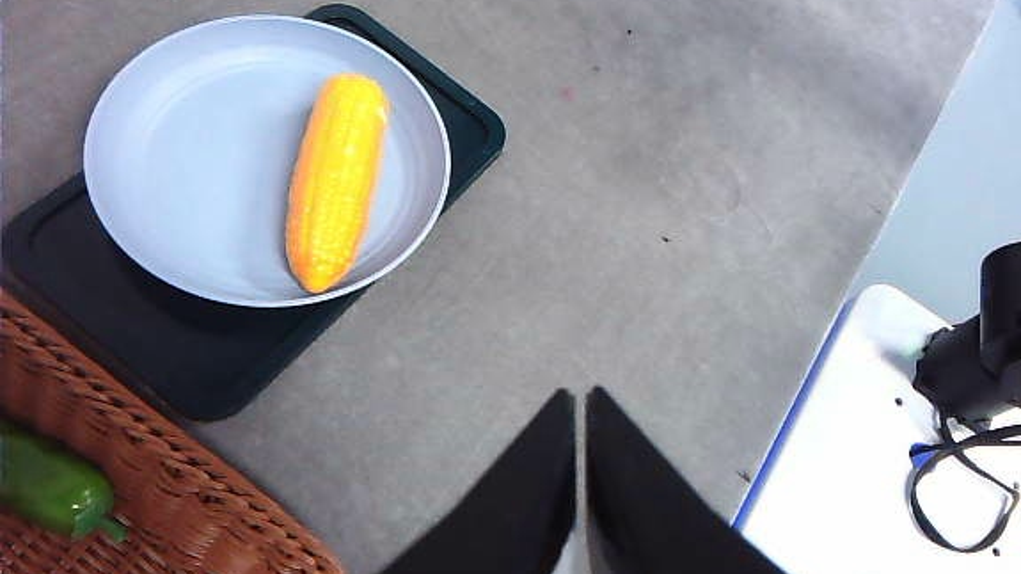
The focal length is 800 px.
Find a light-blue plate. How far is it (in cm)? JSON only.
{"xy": [187, 119], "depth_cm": 50.5}
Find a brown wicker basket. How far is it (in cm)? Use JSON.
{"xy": [125, 535], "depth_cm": 38.0}
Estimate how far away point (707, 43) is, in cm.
67.8
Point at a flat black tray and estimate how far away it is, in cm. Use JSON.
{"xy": [197, 358], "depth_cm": 43.6}
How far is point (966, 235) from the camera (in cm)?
178.6
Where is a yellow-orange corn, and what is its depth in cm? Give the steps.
Location: (334, 183)
Opposite edges: (293, 171), (375, 194)
Span in pixels = √((375 - 293)² + (194 - 171)²) = 85 px
Real span ≈ 4.9 cm
Distance from the camera = focal length × real span / span in pixels = 800 × 4.9 / 85 = 46.1 cm
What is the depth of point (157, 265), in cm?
43.7
